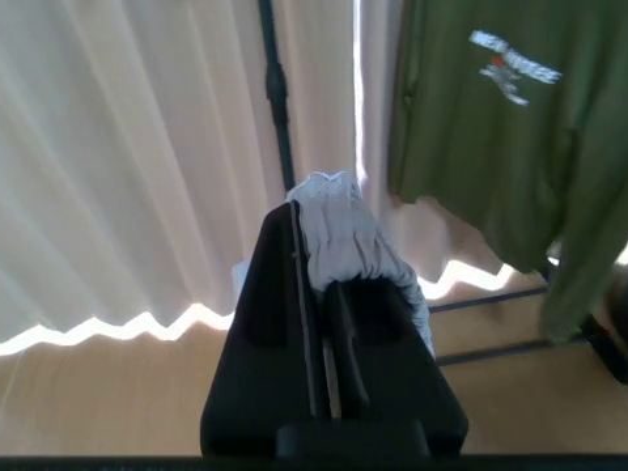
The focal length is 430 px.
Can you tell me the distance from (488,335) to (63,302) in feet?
4.14

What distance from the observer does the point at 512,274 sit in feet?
4.49

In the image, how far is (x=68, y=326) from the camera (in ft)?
4.25

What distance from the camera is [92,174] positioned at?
89.4 cm

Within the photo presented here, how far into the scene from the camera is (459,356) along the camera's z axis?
1222 millimetres

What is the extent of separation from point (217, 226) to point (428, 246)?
606 millimetres

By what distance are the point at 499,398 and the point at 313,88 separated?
918 millimetres

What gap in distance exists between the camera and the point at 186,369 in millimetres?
1242

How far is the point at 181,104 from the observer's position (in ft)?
2.67

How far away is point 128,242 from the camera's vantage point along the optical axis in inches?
41.65

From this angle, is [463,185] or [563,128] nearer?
[563,128]

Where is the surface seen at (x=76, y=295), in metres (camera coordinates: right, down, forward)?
(-0.707, 0.177, 1.186)

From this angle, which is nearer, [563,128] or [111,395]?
[563,128]

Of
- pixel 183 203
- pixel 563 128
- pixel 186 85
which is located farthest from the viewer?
pixel 183 203

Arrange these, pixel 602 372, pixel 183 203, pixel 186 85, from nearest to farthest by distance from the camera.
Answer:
pixel 186 85 < pixel 183 203 < pixel 602 372

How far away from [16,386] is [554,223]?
4.978 ft

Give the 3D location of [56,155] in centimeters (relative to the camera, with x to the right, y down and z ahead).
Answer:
(-53.8, -16.9, 82.9)

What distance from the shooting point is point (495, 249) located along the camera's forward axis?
925 millimetres

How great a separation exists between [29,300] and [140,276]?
368 mm

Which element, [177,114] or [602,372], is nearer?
[177,114]

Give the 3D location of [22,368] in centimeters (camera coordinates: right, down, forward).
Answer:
(-94.4, 43.2, 127.1)

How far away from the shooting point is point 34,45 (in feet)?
2.26

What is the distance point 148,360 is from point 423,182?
3.154ft
